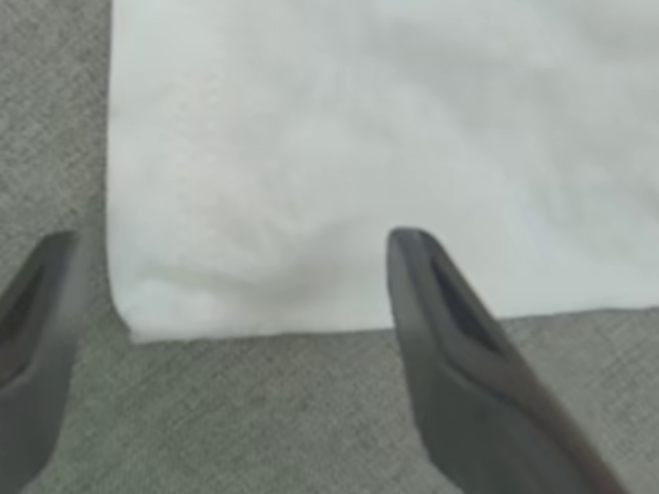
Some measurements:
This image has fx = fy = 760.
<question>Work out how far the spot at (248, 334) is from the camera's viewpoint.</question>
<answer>134 mm</answer>
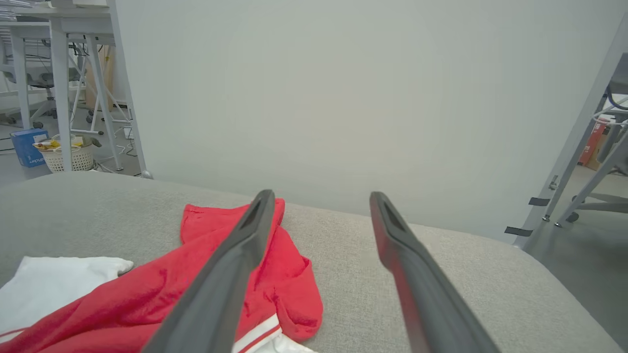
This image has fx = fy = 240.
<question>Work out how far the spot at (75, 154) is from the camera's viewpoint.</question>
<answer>1247 mm</answer>
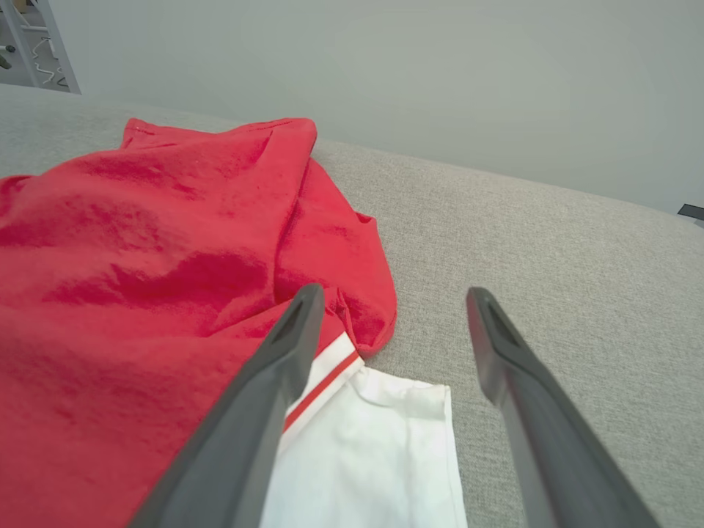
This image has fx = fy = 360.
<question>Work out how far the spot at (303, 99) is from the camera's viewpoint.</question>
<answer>619 mm</answer>
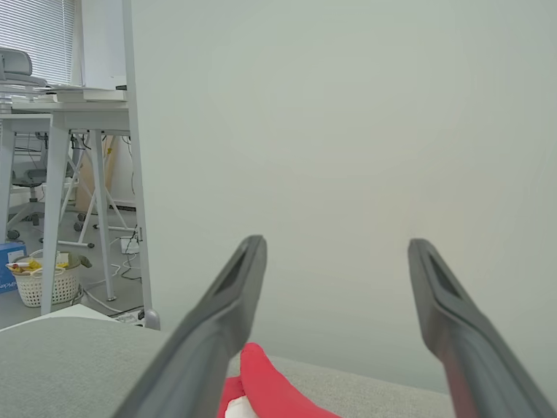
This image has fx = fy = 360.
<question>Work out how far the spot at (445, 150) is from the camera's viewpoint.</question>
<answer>550 mm</answer>
